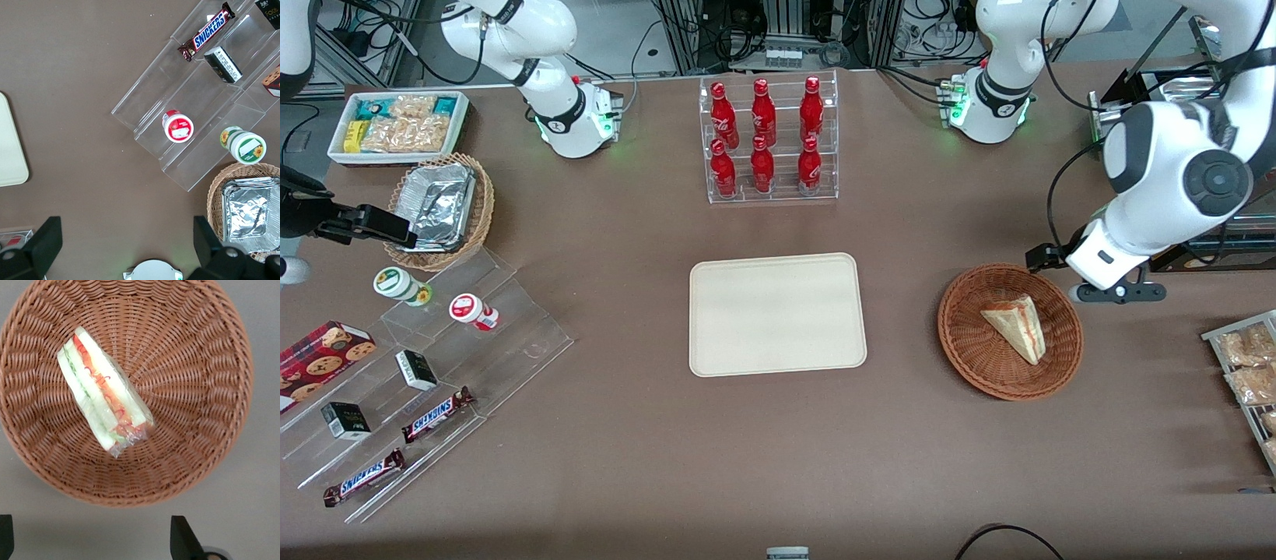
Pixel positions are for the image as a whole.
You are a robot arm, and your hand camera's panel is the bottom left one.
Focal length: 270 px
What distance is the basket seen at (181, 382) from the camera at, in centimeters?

Around 33.8 cm

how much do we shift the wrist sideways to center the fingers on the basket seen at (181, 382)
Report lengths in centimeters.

Right by 9.8 cm

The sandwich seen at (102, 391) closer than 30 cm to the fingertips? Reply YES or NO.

YES

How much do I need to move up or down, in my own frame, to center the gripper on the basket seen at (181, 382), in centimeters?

Up by 8.7 cm

